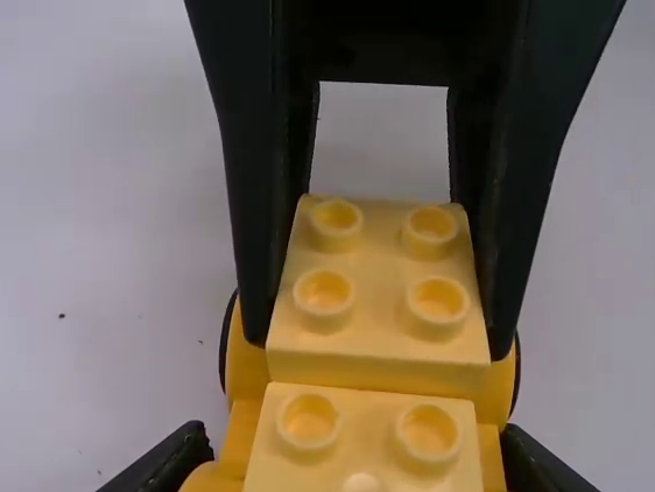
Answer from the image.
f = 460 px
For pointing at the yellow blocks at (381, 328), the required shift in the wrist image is up.
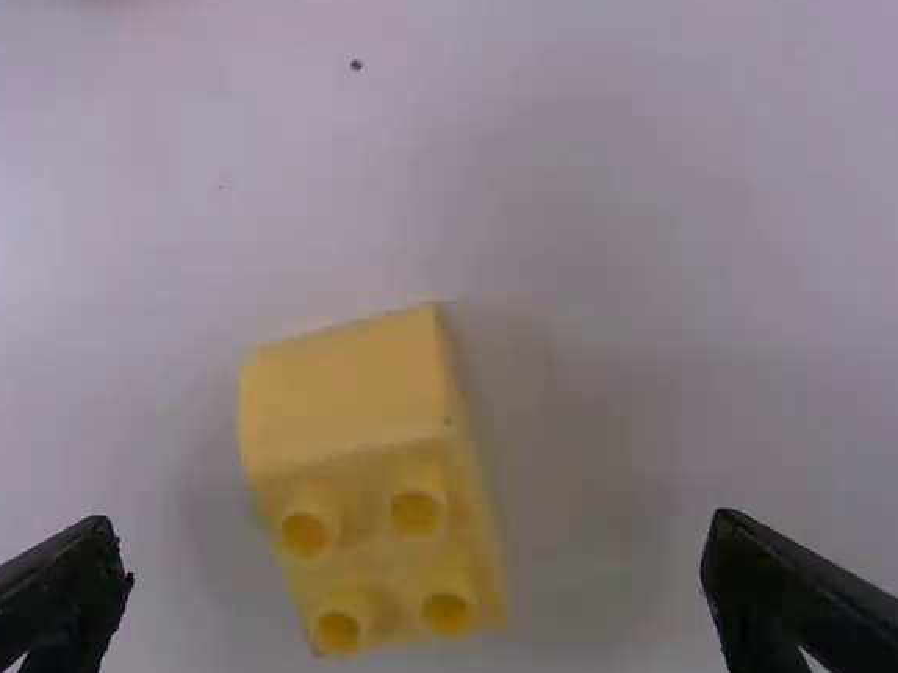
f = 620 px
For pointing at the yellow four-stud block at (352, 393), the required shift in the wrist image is up.
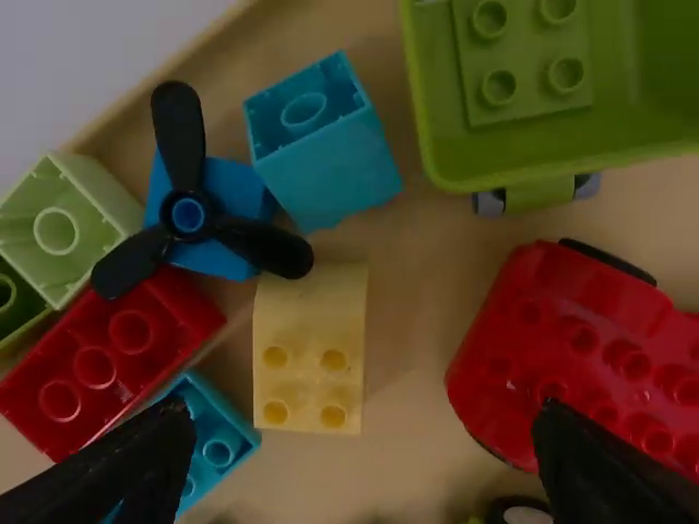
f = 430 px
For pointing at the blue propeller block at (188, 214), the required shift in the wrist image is up.
